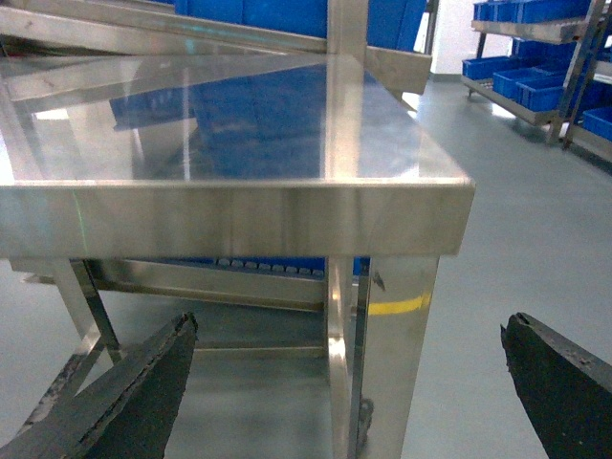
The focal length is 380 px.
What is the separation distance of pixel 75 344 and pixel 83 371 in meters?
0.353

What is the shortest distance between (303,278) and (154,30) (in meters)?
0.618

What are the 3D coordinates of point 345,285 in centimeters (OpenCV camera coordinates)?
(7.6, 10.8, 87.8)

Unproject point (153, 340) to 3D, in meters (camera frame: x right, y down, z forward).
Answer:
(-0.037, 0.024, 0.089)

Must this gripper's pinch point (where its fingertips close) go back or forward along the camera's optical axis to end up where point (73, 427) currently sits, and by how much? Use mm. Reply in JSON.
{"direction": "back", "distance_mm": 36}

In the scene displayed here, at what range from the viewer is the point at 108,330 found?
949 millimetres

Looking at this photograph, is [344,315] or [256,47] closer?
[256,47]

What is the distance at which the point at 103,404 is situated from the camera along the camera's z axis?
2.73 inches

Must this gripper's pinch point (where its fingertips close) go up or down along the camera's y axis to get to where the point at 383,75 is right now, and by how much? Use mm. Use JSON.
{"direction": "up", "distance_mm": 332}

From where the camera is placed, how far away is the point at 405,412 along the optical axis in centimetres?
27.6

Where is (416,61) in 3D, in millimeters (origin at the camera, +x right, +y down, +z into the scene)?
(195, -331, 714)

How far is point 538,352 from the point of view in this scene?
8.4cm

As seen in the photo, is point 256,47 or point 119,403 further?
point 256,47

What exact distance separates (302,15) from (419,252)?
0.662m

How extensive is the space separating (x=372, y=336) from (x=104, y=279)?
93.1 cm

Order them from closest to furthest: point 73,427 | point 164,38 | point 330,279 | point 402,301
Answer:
point 73,427 < point 402,301 < point 164,38 < point 330,279

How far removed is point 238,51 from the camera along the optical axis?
67.4 cm

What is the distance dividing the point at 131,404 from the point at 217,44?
0.711 metres

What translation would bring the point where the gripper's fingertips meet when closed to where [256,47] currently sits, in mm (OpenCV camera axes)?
(-107, -362, 575)

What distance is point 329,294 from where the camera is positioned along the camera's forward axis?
85.8 centimetres

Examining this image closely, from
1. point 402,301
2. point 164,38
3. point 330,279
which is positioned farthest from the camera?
point 330,279

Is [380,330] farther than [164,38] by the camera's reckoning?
No

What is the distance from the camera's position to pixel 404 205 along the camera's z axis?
189mm

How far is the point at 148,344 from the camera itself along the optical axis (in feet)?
0.286

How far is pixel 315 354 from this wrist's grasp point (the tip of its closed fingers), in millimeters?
995

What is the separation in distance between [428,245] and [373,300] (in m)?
0.050

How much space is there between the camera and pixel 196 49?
2.192 ft
